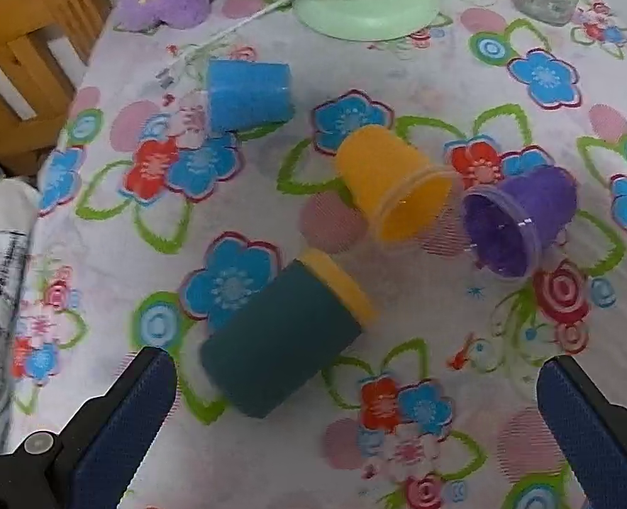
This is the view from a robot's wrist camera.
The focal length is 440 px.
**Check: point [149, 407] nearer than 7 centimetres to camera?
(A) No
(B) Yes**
A

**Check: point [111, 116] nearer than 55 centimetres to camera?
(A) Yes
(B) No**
A

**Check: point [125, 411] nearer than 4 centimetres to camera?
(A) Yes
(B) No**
B

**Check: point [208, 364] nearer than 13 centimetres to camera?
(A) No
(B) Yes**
A

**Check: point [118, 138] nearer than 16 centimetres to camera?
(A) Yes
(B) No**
B

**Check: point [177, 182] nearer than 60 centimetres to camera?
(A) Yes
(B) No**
A

